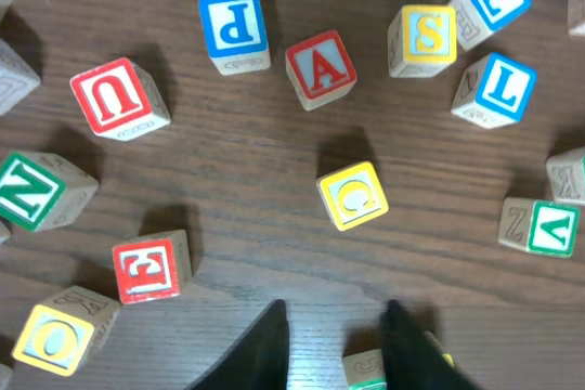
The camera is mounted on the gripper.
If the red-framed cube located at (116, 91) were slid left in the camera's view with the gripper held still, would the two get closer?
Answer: No.
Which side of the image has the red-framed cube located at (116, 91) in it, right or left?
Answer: Left.
